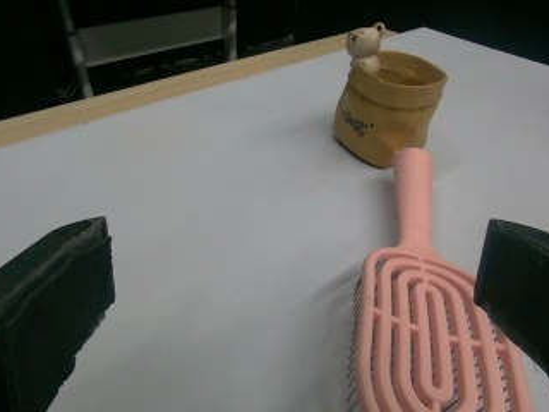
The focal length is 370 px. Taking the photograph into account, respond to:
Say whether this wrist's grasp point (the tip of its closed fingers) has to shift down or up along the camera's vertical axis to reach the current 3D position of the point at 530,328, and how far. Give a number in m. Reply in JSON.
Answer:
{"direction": "down", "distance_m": 0.017}

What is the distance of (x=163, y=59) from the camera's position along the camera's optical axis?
6.836 feet

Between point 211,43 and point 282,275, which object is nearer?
point 282,275

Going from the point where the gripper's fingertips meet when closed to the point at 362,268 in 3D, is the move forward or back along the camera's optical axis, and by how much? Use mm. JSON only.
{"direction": "forward", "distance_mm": 86}

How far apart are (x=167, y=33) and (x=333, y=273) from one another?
5.756ft

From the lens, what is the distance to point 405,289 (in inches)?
7.74

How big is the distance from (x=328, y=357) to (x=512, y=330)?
0.136 m

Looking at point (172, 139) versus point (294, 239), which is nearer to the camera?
point (294, 239)

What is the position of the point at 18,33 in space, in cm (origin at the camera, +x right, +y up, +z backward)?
(-81.9, 55.1, -114.9)

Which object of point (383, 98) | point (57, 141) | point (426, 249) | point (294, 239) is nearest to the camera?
point (426, 249)

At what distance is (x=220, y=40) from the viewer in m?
1.895

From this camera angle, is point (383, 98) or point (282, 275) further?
point (383, 98)

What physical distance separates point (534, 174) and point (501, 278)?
32.7cm

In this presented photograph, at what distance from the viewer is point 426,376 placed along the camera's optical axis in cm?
16.1

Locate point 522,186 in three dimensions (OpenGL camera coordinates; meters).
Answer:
(0.217, 0.017, -0.332)

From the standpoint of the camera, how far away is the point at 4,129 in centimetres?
38.4

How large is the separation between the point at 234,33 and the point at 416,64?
1716 millimetres

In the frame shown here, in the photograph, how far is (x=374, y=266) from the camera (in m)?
0.204

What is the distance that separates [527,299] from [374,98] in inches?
9.75

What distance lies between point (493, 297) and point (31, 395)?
0.093 metres

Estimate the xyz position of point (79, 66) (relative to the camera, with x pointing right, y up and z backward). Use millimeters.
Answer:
(-780, 560, -1454)

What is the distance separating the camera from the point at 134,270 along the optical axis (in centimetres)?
23.5

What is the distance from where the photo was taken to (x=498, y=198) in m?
0.317

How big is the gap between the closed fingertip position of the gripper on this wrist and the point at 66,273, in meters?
0.064

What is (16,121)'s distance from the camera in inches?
15.72

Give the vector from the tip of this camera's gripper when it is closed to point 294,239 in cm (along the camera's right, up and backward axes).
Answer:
(0.8, -1.6, -15.2)

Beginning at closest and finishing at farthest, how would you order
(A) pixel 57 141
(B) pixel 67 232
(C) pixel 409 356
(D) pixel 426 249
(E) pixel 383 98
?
(B) pixel 67 232 < (C) pixel 409 356 < (D) pixel 426 249 < (E) pixel 383 98 < (A) pixel 57 141
